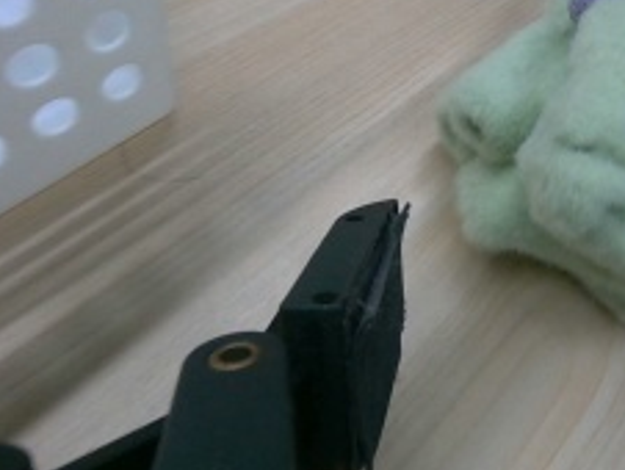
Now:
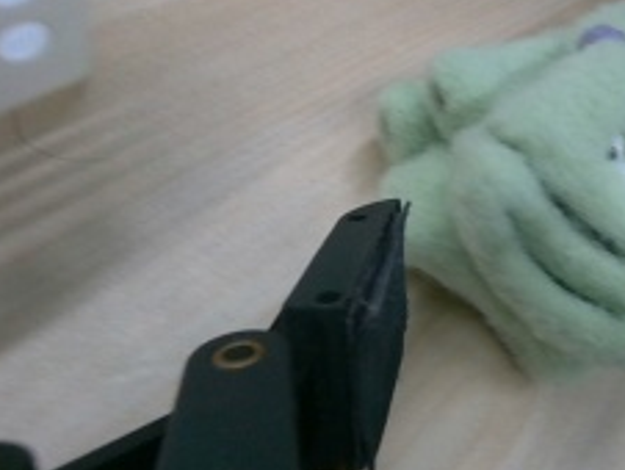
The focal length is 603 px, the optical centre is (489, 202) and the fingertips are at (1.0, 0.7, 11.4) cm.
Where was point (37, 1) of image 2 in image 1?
[128, 46]
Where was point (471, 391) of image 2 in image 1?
[550, 349]
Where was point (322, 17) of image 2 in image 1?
[367, 31]
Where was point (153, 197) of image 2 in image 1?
[241, 204]
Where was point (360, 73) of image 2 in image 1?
[409, 74]
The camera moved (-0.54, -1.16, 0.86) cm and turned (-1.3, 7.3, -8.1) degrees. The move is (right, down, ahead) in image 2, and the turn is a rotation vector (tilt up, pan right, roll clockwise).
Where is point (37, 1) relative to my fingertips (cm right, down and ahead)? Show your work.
Same point in image 1: (128, 46)
Lens distortion: small
Without the rotation = (128, 46) rotated by (1.3, -7.3, 8.1) degrees = (42, -43)
Shift in y = -43 - 1 = -44 px
Pixels from centre = -43 - 202 = -245 px
Depth = (focal length * move down - pixels from centre * move ahead) / shift = (603 * (-1.16) - (-245) * 0.86) / (-44) = (-699.48 - (-210.7)) / (-44) = -488.78 / (-44) = 11.1 cm
Right of the camera = (x - centre x) * depth / focal length = (37 - 489) * 11.1 / 603 = -8.3 cm
Down from the camera = (y - centre y) * depth / focal length = (1 - 202) * 11.1 / 603 = -3.7 cm
Offset = (right, down, depth) - fingertips = (-8.3, -3.7, 11.1) - (1.0, 0.7, 11.4) = (-9.3, -4.4, -0.3) cm
Between the fingers? no
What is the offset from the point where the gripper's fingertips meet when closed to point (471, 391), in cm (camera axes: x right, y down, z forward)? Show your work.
Same point in image 1: (550, 349)
Lens distortion: small
Without the rotation = (550, 349) rotated by (1.3, -7.3, 8.1) degrees = (453, 336)
Shift in y = 336 - 391 = -55 px
Pixels from centre = 336 - 202 = 134 px
Depth = (focal length * move down - pixels from centre * move ahead) / shift = (603 * (-1.16) - 134 * 0.86) / (-55) = (-699.48 - 115.24) / (-55) = -814.72 / (-55) = 14.8 cm
Right of the camera = (x - centre x) * depth / focal length = (471 - 489) * 14.8 / 603 = -0.4 cm
Down from the camera = (y - centre y) * depth / focal length = (391 - 202) * 14.8 / 603 = 4.6 cm
Offset = (right, down, depth) - fingertips = (-0.4, 4.6, 14.8) - (1.0, 0.7, 11.4) = (-1.4, 3.9, 3.4) cm
Between the fingers? no
